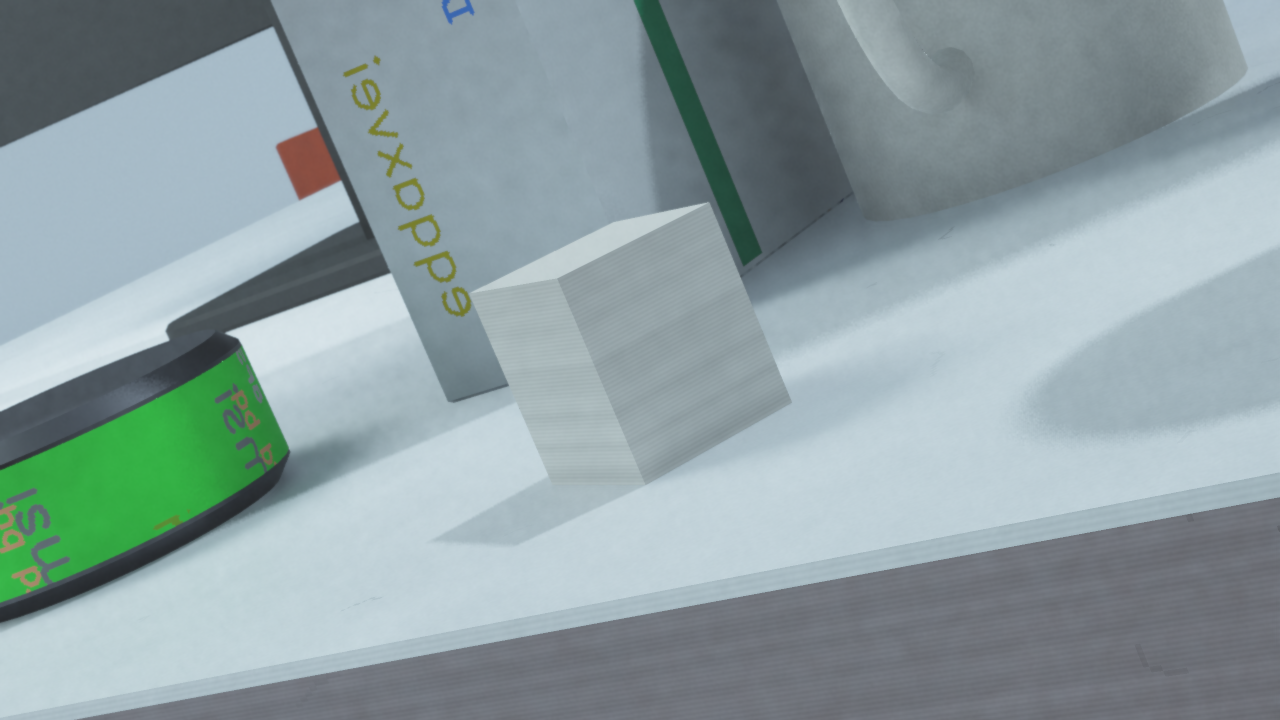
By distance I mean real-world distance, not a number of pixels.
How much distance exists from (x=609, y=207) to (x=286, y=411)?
0.17 meters

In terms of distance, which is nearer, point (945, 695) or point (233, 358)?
point (945, 695)

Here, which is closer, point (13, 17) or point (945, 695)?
point (945, 695)

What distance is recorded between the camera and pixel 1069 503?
0.26 m

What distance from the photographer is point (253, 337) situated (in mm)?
834

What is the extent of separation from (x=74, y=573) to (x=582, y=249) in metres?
0.15

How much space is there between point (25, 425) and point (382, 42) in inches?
4.26

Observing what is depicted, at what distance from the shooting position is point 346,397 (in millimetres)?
585

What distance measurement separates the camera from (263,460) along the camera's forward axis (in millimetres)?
487

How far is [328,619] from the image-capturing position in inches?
13.99

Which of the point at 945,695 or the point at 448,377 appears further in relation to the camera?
the point at 448,377

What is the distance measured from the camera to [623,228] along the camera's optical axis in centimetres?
37.6

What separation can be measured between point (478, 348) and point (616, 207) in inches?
1.87

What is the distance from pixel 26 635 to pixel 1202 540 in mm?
271

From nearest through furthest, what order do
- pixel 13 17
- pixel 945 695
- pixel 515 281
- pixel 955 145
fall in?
pixel 945 695 → pixel 515 281 → pixel 955 145 → pixel 13 17

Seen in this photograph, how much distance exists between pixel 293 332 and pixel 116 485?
334mm

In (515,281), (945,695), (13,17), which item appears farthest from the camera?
(13,17)

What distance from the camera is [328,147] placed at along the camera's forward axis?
912mm

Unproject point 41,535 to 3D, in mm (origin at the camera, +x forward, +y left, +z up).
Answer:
(460, 120, -35)

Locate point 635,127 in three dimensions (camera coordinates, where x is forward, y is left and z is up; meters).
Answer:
(0.488, 0.001, 0.049)

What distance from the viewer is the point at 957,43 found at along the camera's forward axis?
1.551 ft

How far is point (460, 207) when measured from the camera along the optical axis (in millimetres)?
486

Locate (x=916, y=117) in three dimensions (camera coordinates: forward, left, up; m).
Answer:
(0.483, -0.058, 0.051)
